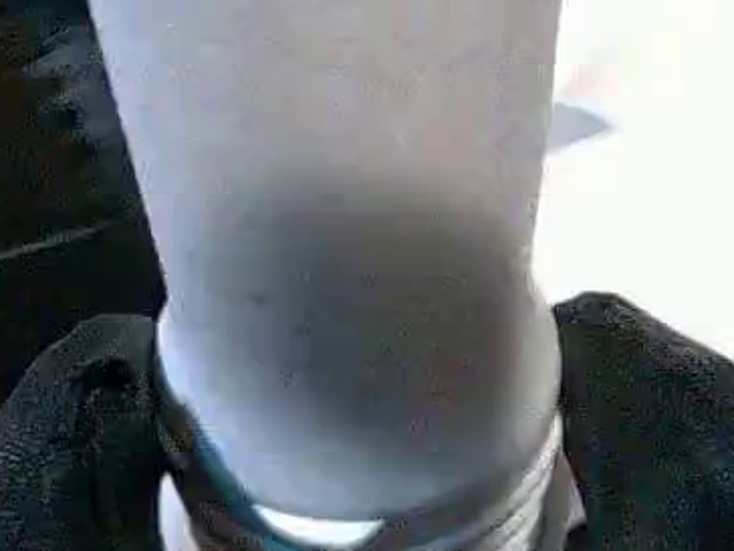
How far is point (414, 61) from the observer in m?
0.057

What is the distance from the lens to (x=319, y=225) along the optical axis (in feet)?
0.210

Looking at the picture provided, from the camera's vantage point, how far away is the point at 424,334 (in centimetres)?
7.3

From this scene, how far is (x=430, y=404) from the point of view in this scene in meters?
0.078

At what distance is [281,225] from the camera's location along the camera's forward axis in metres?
0.064

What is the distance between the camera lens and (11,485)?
6.8cm

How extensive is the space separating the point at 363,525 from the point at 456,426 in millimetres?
15

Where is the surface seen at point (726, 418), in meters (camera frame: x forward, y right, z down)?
(0.076, 0.033, 0.013)

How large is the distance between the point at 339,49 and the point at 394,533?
2.06 inches

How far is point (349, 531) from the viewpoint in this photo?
0.084 metres

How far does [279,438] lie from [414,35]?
1.64 inches

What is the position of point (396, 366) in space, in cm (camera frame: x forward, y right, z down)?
(7.4, 0.3, 0.8)

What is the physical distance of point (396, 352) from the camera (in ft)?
0.240

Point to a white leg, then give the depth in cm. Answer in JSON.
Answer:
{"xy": [327, 158], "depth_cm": 6.1}
